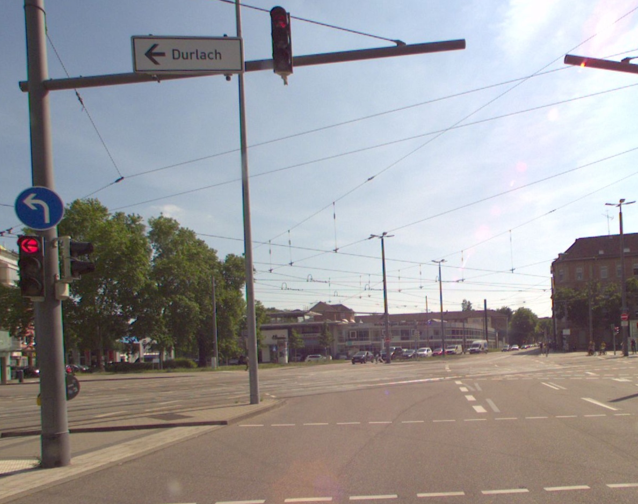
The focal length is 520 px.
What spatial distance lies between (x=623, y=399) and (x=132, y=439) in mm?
12645

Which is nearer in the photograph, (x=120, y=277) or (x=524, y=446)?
(x=524, y=446)

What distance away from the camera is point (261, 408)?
13.3 metres

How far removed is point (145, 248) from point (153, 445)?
63372 mm

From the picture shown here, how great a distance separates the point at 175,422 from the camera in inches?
448

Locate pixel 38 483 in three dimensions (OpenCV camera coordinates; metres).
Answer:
(-3.30, 2.77, 6.56)

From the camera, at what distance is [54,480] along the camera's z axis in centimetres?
668

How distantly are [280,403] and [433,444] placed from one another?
7.63m

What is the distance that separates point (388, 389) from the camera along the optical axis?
1899cm

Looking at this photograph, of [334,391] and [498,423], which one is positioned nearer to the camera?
[498,423]

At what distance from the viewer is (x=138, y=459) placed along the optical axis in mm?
7896

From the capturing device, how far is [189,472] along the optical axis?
22.4 ft

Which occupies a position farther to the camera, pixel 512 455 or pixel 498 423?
pixel 498 423

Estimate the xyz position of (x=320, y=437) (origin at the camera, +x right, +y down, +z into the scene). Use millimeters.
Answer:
(46, 3268, 9134)

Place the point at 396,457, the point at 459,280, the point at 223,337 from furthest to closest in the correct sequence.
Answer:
1. the point at 223,337
2. the point at 459,280
3. the point at 396,457

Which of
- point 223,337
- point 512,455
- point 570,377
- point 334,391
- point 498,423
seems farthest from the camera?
point 223,337

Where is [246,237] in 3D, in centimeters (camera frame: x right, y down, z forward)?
(-188, -34, 1555)

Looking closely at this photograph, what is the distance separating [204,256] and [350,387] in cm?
5941

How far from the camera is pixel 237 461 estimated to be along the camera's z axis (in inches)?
287

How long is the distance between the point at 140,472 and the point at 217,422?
4.32 metres

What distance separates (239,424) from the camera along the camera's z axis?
37.4 feet

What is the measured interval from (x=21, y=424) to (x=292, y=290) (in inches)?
756

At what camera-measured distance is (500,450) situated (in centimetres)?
701
